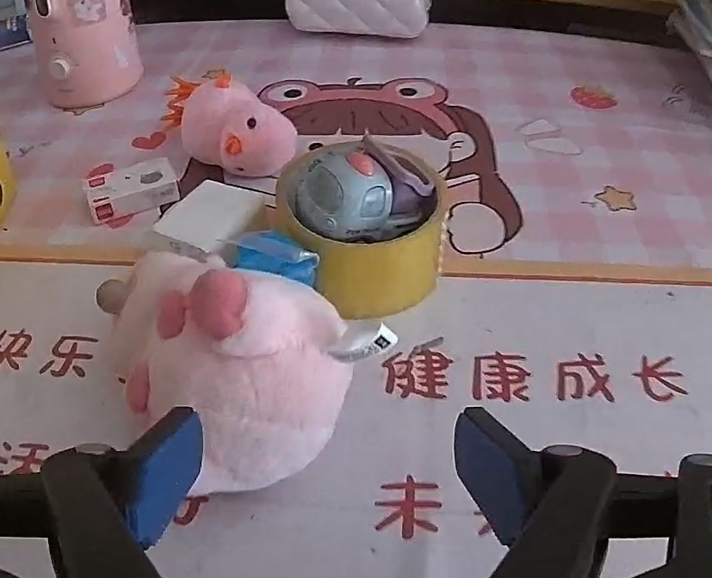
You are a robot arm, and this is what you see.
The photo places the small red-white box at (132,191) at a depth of 351 mm.
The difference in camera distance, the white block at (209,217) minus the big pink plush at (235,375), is 118 mm.
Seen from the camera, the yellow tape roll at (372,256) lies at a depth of 275 mm.
